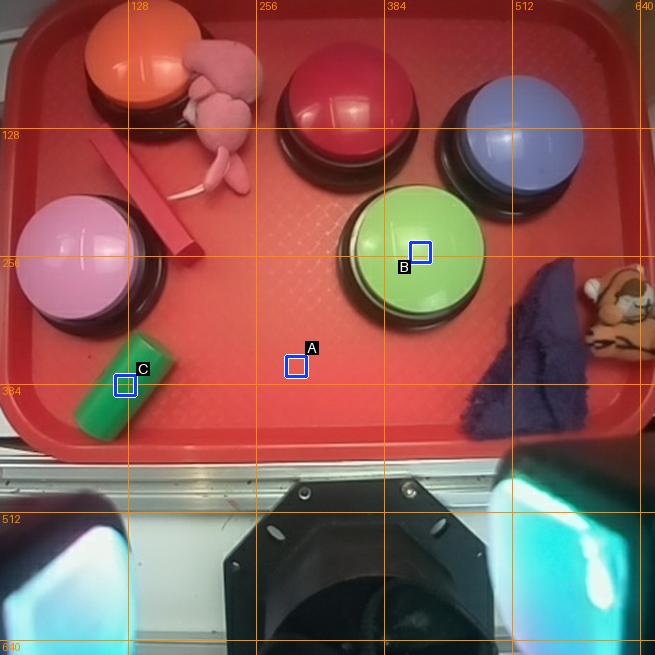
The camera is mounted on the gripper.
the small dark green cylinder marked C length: 6.6 cm
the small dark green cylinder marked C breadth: 2.8 cm
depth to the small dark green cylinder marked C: 26.6 cm
